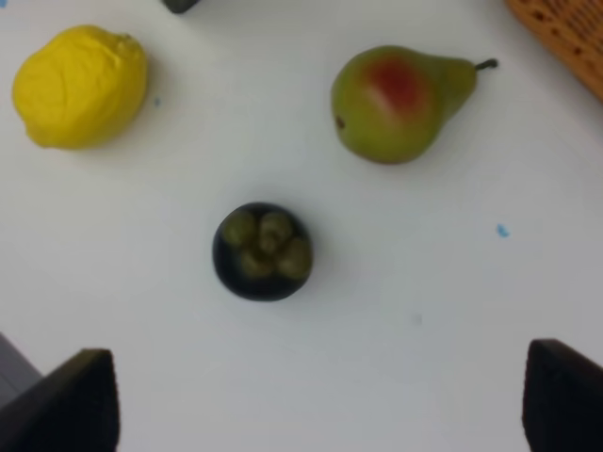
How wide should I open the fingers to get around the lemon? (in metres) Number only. 0.083
